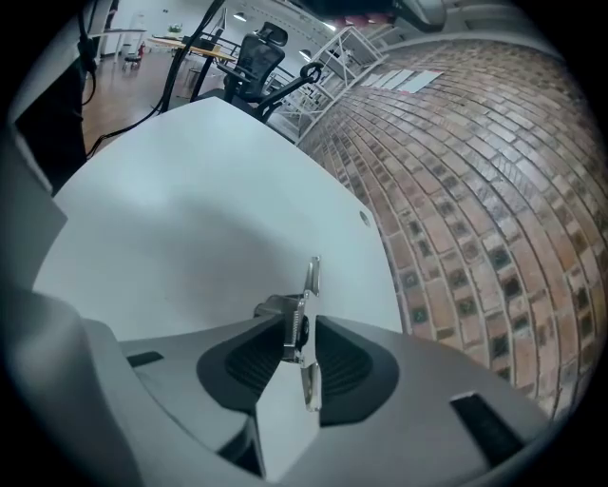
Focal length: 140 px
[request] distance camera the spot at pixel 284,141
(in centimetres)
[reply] I'd say 30.7 centimetres.
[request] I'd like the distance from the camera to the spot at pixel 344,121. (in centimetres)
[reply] 105.6 centimetres, roughly.
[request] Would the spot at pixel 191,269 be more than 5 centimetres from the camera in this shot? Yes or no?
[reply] Yes
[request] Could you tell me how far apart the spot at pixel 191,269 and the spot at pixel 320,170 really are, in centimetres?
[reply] approx 36.3 centimetres
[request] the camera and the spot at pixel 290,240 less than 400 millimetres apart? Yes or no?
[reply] Yes
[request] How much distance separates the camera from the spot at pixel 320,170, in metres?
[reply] 0.360 metres, roughly.
